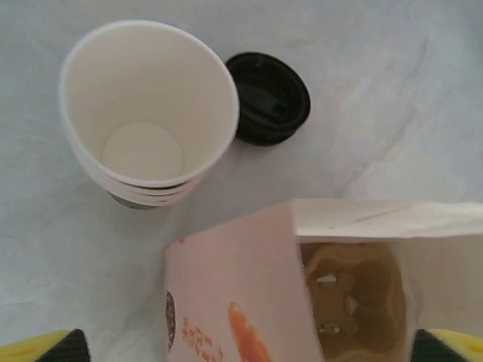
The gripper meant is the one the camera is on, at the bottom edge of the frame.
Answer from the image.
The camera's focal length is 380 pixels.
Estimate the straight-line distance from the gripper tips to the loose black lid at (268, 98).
It measures 30.6 cm.

